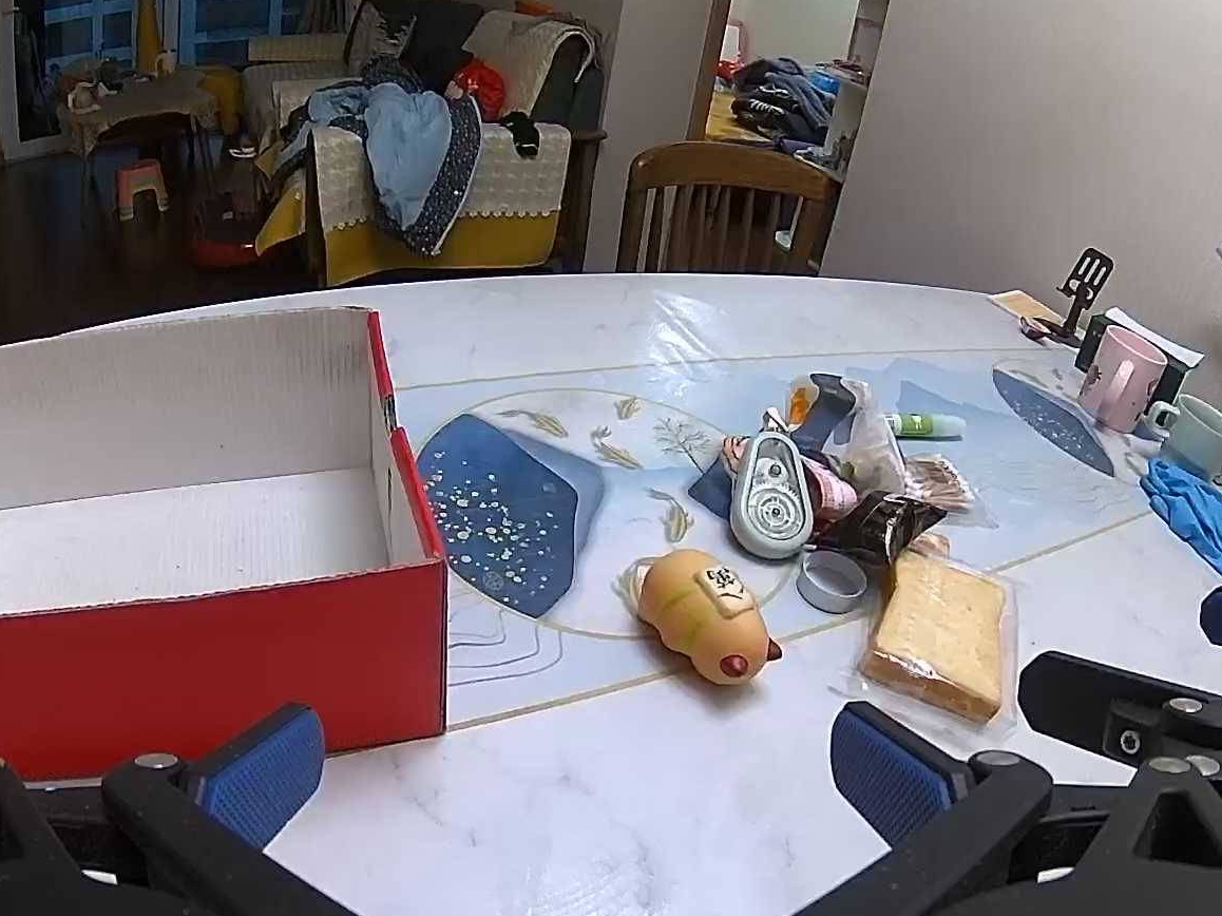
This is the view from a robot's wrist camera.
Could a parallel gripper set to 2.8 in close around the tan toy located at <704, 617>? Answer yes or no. yes
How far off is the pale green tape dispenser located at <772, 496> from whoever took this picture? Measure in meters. roughly 0.47 m
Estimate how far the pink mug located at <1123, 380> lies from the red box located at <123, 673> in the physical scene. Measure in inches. roughly 34 in
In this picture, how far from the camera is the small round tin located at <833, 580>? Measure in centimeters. roughly 45 cm
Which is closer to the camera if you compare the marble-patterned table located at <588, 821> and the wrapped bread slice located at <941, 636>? the marble-patterned table
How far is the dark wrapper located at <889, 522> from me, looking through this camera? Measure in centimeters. roughly 44 cm
